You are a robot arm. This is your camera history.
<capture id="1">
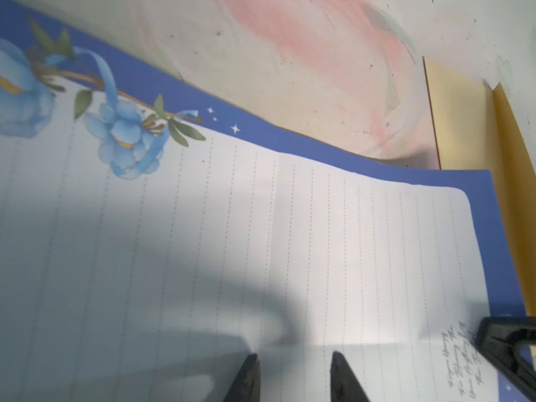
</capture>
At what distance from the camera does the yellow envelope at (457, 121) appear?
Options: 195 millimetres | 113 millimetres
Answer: 195 millimetres
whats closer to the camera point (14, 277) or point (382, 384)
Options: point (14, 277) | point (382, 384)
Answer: point (14, 277)
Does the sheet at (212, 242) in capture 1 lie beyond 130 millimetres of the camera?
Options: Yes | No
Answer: No
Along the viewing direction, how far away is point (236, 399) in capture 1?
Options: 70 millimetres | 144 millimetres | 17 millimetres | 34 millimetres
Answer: 70 millimetres
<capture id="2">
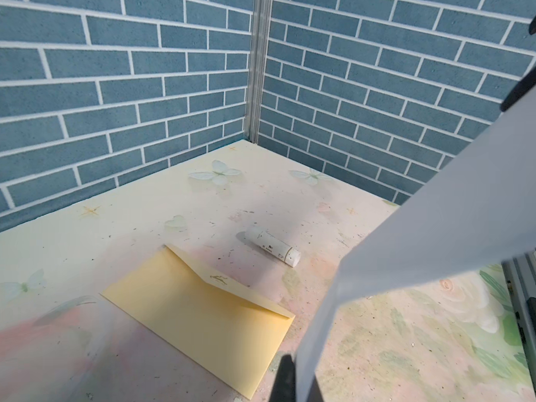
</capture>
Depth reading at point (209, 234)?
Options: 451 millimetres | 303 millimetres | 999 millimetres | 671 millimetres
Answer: 451 millimetres
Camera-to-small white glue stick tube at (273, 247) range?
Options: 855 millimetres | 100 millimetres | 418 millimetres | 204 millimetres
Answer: 418 millimetres
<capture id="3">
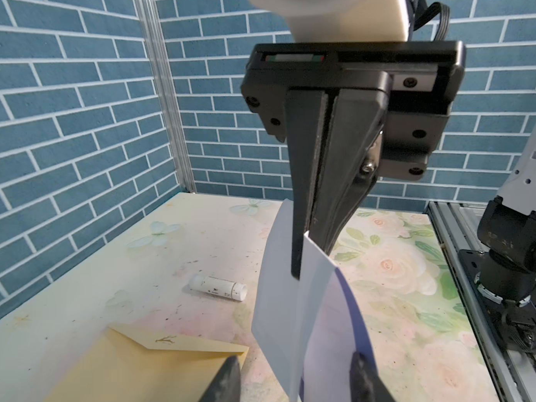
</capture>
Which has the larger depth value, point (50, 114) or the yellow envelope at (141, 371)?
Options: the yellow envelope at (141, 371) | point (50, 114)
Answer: point (50, 114)
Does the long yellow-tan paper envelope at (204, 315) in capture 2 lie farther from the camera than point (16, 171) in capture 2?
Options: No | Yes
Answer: No
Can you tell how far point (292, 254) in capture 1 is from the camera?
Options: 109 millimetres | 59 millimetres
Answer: 109 millimetres
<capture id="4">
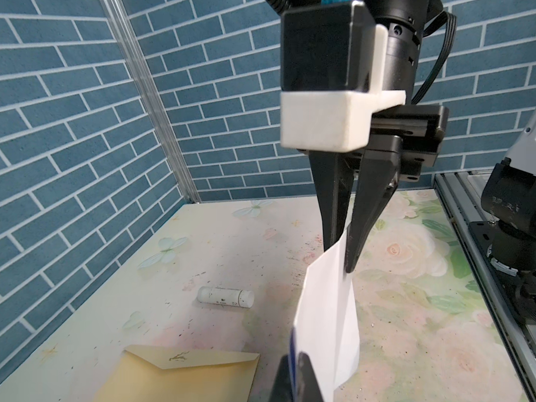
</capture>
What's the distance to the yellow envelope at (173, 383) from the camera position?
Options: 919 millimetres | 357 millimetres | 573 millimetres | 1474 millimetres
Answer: 357 millimetres
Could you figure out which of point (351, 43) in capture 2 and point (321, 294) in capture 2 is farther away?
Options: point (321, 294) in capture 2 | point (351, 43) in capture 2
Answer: point (351, 43) in capture 2
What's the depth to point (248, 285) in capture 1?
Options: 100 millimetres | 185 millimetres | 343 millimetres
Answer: 100 millimetres
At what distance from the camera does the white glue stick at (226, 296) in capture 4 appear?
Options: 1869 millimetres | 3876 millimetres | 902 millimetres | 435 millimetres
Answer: 435 millimetres
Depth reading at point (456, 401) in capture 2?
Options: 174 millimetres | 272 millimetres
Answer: 272 millimetres
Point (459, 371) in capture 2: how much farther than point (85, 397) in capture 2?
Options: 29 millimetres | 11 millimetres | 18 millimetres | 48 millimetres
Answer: 48 millimetres
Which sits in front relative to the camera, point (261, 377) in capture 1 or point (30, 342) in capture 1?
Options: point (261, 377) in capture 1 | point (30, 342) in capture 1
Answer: point (30, 342) in capture 1
